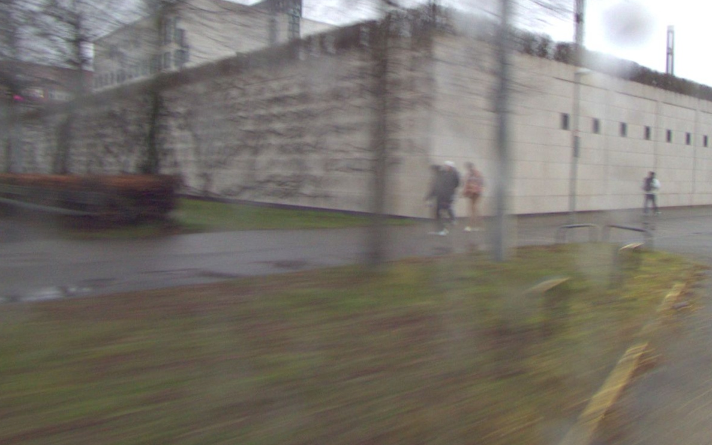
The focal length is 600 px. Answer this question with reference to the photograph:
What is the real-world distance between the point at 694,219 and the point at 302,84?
14.7 metres

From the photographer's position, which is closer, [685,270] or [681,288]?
[681,288]

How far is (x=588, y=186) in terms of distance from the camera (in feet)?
77.1

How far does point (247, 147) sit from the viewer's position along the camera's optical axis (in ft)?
83.6

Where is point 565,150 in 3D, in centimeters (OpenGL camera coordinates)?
(782, 260, -2223)

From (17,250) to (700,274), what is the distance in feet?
34.4

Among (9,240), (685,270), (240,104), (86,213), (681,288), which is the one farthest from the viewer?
(240,104)

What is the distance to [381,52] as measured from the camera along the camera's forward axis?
19.2 feet

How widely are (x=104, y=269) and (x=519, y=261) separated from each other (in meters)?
6.06

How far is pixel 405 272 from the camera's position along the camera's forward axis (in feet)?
24.2

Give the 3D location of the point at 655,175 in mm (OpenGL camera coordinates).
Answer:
(11698, 1785, -23282)

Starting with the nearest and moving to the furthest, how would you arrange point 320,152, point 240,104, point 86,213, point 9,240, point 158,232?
1. point 9,240
2. point 86,213
3. point 158,232
4. point 320,152
5. point 240,104

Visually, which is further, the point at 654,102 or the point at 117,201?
the point at 654,102

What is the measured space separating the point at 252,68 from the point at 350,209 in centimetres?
845

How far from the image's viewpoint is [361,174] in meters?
19.9

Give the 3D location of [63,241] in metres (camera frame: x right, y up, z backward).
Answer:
(-5.14, -0.31, -10.43)

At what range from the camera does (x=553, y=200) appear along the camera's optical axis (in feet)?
71.7

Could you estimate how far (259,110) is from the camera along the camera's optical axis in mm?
24635

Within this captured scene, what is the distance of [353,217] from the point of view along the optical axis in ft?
60.2

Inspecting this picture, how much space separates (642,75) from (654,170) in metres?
4.15

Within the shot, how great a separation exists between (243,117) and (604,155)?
15144mm

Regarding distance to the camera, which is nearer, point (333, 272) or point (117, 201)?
point (333, 272)

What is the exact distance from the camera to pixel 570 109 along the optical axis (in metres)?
22.2
